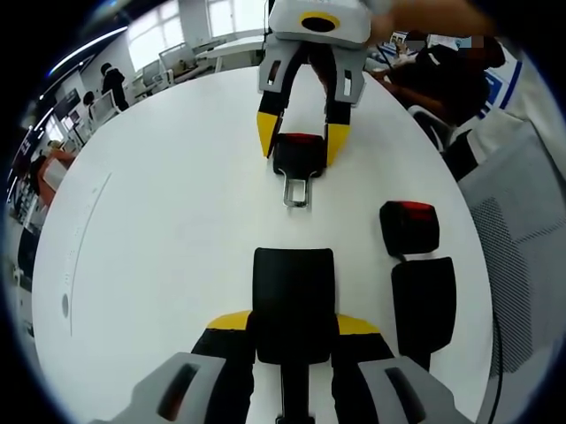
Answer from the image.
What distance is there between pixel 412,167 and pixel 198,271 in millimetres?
263 millimeters

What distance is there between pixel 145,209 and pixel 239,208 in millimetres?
119 millimeters

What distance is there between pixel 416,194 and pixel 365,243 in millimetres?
96 millimeters

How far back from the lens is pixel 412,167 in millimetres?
195 millimeters

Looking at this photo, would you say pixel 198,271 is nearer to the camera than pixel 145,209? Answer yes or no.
yes

